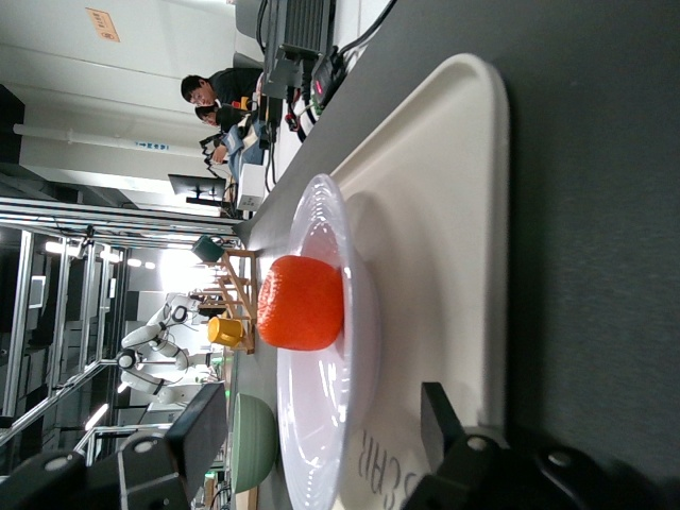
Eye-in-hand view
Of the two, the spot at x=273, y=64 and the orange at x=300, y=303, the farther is the spot at x=273, y=64.
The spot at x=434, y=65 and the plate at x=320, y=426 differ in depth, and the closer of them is the spot at x=434, y=65.
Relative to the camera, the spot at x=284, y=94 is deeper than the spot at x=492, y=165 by 52.2 cm.
